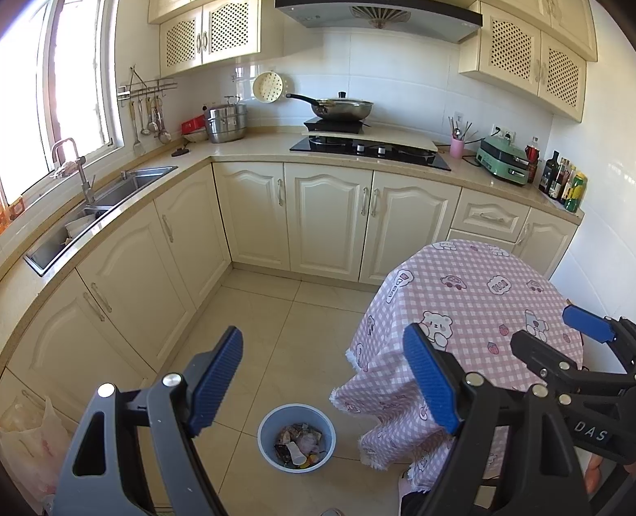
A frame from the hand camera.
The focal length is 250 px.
Question: Find the distance between the surface at [498, 107] and the camera. Tell me briefly.
Answer: In this image, the depth of the surface at [498, 107] is roughly 104 cm.

Question: How far into the scene is the surface at [495, 316], counting from the camera? Tell me briefly.
Answer: Relative to the camera, the surface at [495, 316] sits at a depth of 45 cm.

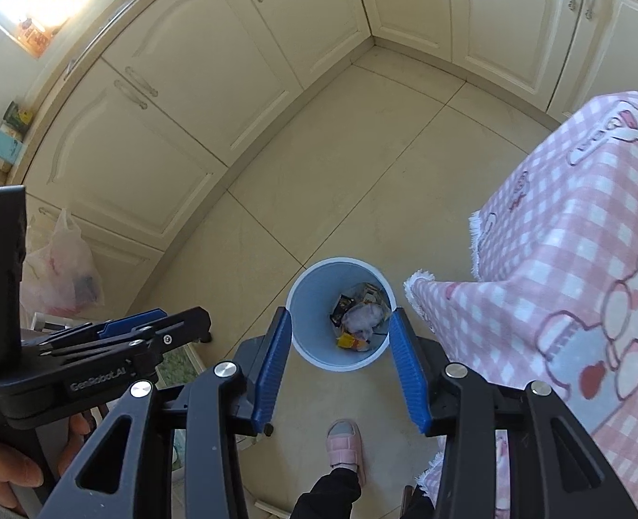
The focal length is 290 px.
Question: Find the distance between the surface at [380, 57] and the camera. Tell me briefly.
Answer: In this image, the depth of the surface at [380, 57] is roughly 104 cm.

Question: How far into the scene is the surface at [295, 432], counting from the camera? Tell me briefly.
Answer: Relative to the camera, the surface at [295, 432] sits at a depth of 82 cm.

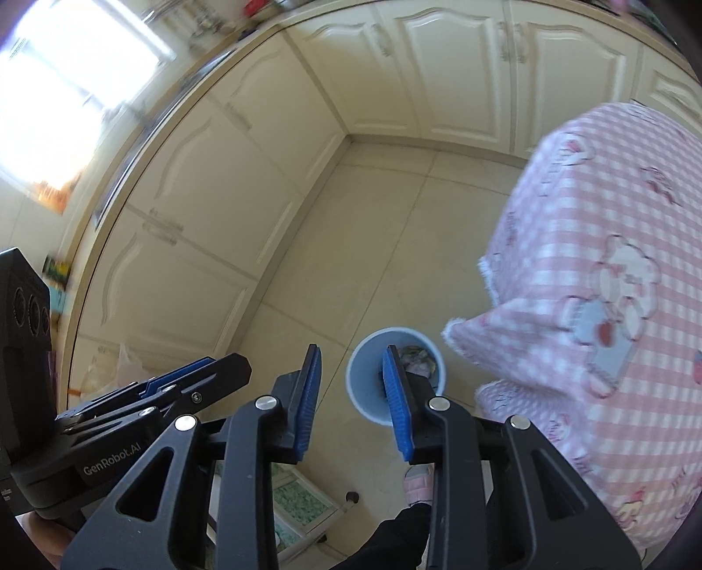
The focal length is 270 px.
Question: Find the distance between the surface at [452, 91] and the camera. Tell me briefly.
Answer: In this image, the depth of the surface at [452, 91] is roughly 72 cm.

Question: How far into the scene is the surface at [521, 236], counting from the camera? Tell me briefly.
Answer: Relative to the camera, the surface at [521, 236] sits at a depth of 29 cm.

